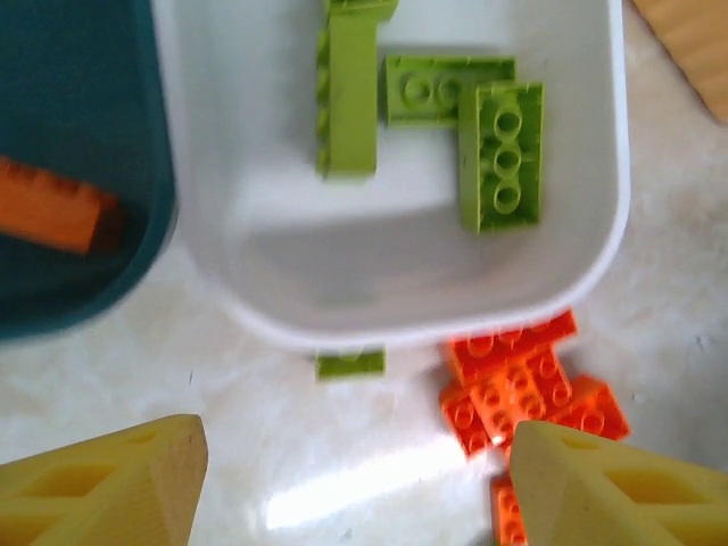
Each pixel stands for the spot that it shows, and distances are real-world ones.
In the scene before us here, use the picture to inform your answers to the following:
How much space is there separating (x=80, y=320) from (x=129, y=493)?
9.5 cm

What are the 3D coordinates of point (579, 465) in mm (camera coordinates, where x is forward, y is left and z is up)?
(70, -35, -30)

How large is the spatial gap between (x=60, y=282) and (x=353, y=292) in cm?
13.0

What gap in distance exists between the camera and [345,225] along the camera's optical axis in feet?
0.707

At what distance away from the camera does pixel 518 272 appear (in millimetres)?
195

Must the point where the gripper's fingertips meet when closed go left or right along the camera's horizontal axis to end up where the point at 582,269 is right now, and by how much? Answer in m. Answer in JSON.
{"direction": "right", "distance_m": 0.086}

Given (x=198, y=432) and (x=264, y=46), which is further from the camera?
(x=264, y=46)

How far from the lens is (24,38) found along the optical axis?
18.9 centimetres

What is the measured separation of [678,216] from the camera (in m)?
0.248

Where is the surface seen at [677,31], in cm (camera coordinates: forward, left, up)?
(22.2, -16.0, 12.3)

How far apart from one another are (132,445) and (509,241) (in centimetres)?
19.6

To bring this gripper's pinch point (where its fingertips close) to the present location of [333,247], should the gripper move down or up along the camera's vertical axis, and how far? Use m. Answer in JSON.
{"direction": "up", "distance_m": 0.048}

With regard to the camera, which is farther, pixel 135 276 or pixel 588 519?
pixel 135 276

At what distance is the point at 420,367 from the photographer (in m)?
0.229

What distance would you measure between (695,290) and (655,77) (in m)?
0.121

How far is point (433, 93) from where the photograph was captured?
0.204 metres

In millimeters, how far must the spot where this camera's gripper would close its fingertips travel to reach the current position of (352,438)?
140

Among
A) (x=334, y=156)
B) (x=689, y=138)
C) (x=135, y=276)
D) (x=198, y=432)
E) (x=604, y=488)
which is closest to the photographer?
(x=604, y=488)

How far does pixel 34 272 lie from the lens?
19.4cm

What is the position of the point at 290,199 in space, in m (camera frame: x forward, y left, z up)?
(0.210, 0.031, 0.036)

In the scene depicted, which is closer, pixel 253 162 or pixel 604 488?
pixel 604 488

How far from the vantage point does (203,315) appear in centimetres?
21.0

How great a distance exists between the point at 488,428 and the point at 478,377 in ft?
0.088

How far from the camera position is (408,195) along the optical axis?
0.219 metres

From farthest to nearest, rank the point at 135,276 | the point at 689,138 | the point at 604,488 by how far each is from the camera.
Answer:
1. the point at 689,138
2. the point at 135,276
3. the point at 604,488

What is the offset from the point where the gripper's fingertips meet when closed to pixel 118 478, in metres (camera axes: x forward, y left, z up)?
(-0.028, 0.036, 0.004)

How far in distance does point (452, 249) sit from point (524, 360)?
6.5 centimetres
